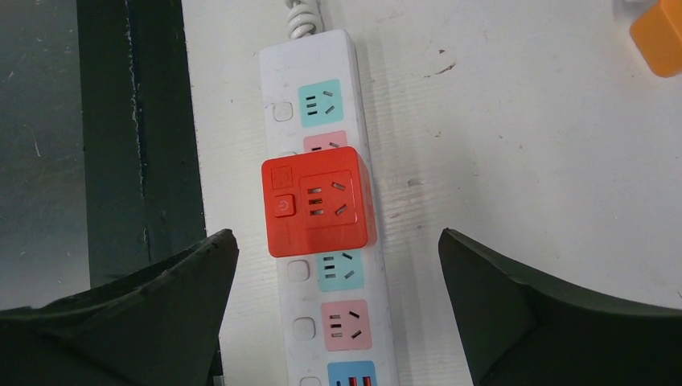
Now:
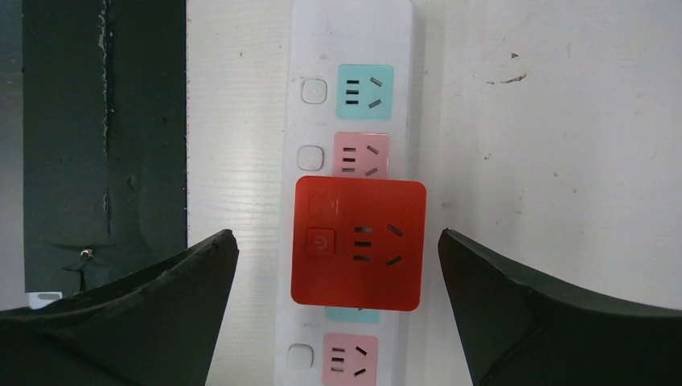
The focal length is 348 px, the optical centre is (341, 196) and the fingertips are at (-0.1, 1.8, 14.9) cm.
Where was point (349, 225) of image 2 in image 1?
[303, 190]
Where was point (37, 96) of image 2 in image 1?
[93, 165]
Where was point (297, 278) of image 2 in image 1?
[271, 237]
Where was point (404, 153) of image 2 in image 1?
[358, 141]
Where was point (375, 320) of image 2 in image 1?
[361, 285]
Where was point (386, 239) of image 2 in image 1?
[333, 194]
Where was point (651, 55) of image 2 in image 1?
[556, 24]
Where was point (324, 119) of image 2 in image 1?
[294, 130]
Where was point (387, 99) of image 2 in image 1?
[338, 104]
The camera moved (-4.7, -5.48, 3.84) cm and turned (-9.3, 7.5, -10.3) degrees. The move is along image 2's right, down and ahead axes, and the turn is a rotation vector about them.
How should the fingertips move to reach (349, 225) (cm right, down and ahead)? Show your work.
Match in image 1: (303, 190)
Lens distortion: small
Corrected for the turn = (303, 190) rotated by (9.3, -7.5, 10.3) degrees = (262, 121)
Disparity in y = 121 - 225 = -104 px
Pixels from centre = 121 - 196 = -75 px
Depth = (focal length · move down - pixels from centre · move ahead) / disparity = (348 · (-5.48) - (-75) · 3.84) / (-104) = (-1907.04 - (-288)) / (-104) = -1619.04 / (-104) = 15.6 cm
Right of the camera = (x - centre x) · depth / focal length = (349 - 341) · 15.6 / 348 = 0.4 cm
Down from the camera = (y - centre y) · depth / focal length = (225 - 196) · 15.6 / 348 = 1.3 cm
From the fingertips = (right, down, depth) - fingertips = (0.4, 1.3, 15.6) - (-0.1, 1.8, 14.9) = (0.5, -0.5, 0.7) cm
Would closing now pinch that exact spot? maybe
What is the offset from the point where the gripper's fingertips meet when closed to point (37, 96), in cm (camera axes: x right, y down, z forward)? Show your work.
Match in image 1: (93, 165)
Lens distortion: small
Corrected for the turn = (93, 165) rotated by (9.3, -7.5, 10.3) degrees = (21, 44)
Disparity in y = 44 - 96 = -52 px
Pixels from centre = 44 - 196 = -152 px
Depth = (focal length · move down - pixels from centre · move ahead) / disparity = (348 · (-5.48) - (-152) · 3.84) / (-52) = (-1907.04 - (-583.68)) / (-52) = -1323.36 / (-52) = 25.4 cm
Right of the camera ≈ -22.4 cm
Down from the camera ≈ -7.3 cm
From the fingertips = (right, down, depth) - fingertips = (-22.4, -7.3, 25.4) - (-0.1, 1.8, 14.9) = (-22.3, -9.1, 10.5) cm
Would closing now pinch that exact spot? no
